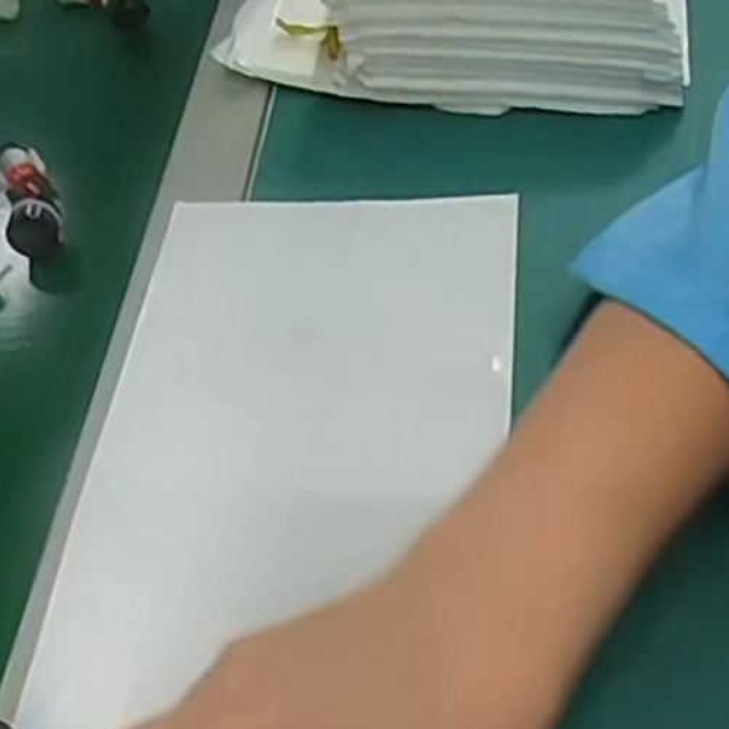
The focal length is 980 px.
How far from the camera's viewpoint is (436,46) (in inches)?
17.59

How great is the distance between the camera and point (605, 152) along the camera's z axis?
455 mm

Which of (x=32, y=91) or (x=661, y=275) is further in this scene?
(x=32, y=91)

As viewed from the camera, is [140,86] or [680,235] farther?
[140,86]

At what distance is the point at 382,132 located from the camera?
0.467 m

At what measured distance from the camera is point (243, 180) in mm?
444

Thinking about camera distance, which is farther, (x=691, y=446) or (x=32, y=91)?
(x=32, y=91)

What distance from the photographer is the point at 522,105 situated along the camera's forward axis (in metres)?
0.457

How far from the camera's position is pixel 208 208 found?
442mm

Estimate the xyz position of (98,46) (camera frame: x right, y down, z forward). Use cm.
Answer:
(-14.9, -17.7, 56.6)

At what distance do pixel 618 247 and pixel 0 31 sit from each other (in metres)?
0.402

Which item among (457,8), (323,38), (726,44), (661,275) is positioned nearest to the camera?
(661,275)

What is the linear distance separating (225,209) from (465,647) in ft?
0.886

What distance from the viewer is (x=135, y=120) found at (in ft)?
1.912

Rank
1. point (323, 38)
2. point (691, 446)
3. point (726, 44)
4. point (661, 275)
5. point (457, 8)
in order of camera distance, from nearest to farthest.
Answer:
1. point (691, 446)
2. point (661, 275)
3. point (457, 8)
4. point (323, 38)
5. point (726, 44)

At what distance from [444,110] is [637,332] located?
0.219 meters

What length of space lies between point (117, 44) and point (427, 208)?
0.243 m

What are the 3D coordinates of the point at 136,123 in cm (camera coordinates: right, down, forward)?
(-13.2, -13.9, 58.4)

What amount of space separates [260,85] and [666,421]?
0.967 ft

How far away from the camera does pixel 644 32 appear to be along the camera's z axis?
42.9cm

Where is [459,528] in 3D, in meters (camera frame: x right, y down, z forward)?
(0.024, 0.042, 0.247)

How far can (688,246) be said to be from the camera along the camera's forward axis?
0.288 m

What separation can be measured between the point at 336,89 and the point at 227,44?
2.48 inches
